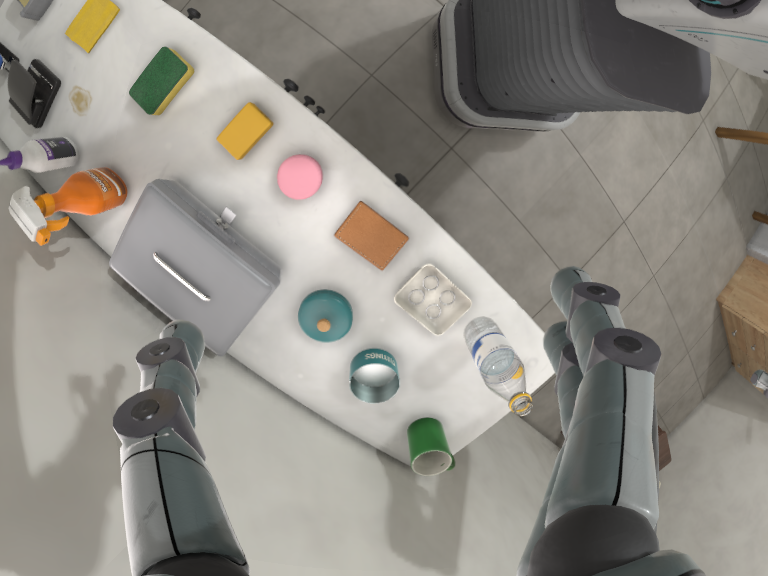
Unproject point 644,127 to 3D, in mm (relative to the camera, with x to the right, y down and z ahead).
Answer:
(1180, -727, 1218)

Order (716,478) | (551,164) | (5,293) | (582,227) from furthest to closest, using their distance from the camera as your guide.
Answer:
(716,478) → (582,227) → (551,164) → (5,293)

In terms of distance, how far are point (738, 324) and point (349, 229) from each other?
243.0 centimetres

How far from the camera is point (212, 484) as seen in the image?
2.43 inches

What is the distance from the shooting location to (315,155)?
1.624ft

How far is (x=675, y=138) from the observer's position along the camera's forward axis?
1.233 meters

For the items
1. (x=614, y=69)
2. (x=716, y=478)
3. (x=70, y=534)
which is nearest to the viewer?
(x=70, y=534)

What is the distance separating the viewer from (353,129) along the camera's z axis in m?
1.206

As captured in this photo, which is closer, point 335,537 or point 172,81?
point 172,81

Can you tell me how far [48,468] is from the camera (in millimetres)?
229

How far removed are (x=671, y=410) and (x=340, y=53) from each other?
9.786ft

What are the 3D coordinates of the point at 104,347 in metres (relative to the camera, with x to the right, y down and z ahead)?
(-0.404, 0.086, 0.406)

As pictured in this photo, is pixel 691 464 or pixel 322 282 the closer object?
pixel 322 282

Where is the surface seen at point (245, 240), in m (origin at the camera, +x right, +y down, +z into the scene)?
(-0.214, -0.073, 0.525)

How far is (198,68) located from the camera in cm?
42.6

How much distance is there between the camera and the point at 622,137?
123.8 cm

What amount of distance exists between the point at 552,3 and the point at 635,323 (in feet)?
5.626

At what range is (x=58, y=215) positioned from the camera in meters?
0.469

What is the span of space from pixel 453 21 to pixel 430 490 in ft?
4.164

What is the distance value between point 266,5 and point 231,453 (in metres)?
1.407

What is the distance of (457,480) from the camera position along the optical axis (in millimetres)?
847

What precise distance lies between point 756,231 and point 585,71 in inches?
92.03

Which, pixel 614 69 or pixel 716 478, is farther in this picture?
pixel 716 478
